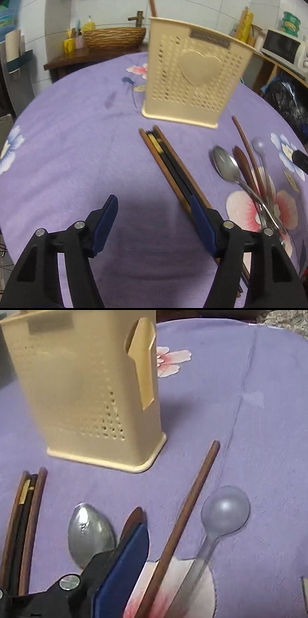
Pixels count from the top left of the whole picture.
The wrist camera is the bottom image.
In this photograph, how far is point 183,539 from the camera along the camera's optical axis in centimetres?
20.6

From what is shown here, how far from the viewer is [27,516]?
0.798 feet

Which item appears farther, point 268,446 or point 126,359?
point 268,446

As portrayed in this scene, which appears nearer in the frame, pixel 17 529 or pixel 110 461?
pixel 17 529

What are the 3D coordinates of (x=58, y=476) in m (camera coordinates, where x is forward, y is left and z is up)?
(0.284, 0.099, -0.014)

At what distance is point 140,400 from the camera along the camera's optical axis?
23.5 cm

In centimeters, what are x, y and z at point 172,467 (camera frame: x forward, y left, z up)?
(26.7, -1.7, -0.3)

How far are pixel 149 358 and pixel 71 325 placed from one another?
75mm

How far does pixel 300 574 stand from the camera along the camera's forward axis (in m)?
0.163

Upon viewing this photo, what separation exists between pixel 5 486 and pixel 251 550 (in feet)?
0.839

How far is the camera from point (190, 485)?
0.245 meters

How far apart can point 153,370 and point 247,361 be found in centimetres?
24.4

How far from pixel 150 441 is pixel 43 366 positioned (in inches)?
4.81

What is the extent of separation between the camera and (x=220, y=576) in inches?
6.96

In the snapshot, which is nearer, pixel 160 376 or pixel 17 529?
pixel 17 529

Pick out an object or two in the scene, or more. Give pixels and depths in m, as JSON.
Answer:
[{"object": "metal spoon", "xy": [89, 533], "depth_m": 0.209}, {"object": "single brown chopstick", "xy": [183, 521], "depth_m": 0.215}, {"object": "purple-clothed counter", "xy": [280, 409], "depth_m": 0.308}, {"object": "beige perforated holder", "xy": [84, 391], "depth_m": 0.229}, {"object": "pale plastic spoon", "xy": [224, 512], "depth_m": 0.215}]

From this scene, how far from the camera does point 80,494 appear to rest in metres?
0.260

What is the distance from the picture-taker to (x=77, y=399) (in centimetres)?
24.0
